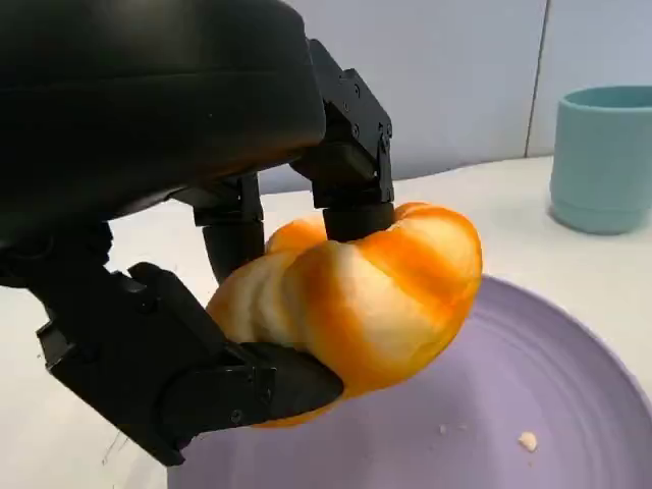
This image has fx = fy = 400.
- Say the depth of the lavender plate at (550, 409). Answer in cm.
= 18.4
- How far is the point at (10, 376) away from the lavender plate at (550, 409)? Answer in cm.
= 32.3
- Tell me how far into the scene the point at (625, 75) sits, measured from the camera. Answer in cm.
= 39.0
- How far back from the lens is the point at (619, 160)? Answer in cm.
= 26.9
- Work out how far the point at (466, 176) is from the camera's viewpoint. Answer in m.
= 0.435
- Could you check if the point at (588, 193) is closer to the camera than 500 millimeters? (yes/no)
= Yes.
